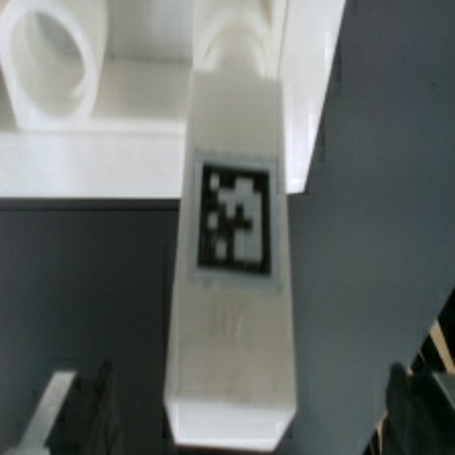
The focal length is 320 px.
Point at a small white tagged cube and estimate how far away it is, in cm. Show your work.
Location: (230, 372)
Edge pixels: (177, 262), (289, 262)
Apparent size = 289 - 177 = 112 px
Actual size ≈ 3.2 cm
Depth = focal length · actual size / apparent size = 320 · 3.2 / 112 = 9.1 cm
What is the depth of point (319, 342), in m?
0.271
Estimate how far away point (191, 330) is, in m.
0.086
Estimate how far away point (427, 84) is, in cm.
16.8
